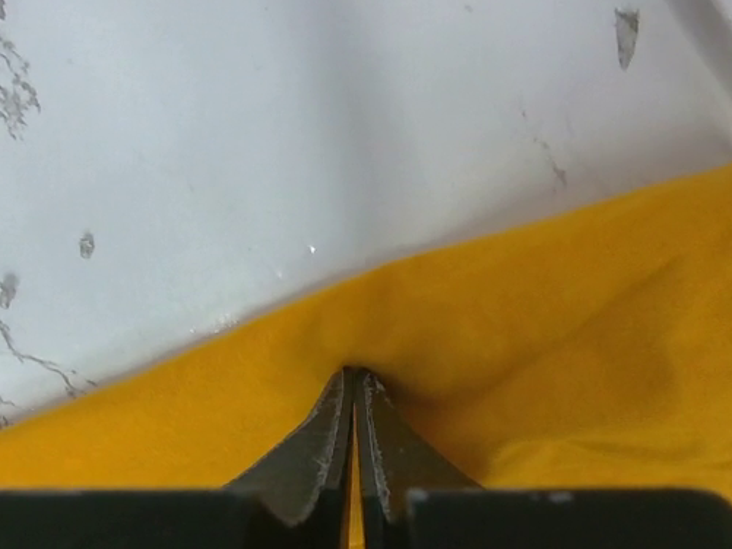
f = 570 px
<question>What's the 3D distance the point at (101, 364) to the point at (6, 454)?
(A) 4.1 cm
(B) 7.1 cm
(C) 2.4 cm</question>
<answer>A</answer>
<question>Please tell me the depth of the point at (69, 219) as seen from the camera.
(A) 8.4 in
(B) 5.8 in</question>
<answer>B</answer>
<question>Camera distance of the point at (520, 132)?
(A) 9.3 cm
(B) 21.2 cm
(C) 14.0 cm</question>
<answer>C</answer>
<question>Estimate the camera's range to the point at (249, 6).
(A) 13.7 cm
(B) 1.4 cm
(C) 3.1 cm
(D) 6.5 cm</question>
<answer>A</answer>
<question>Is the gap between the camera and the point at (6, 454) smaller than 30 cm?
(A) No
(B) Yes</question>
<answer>B</answer>
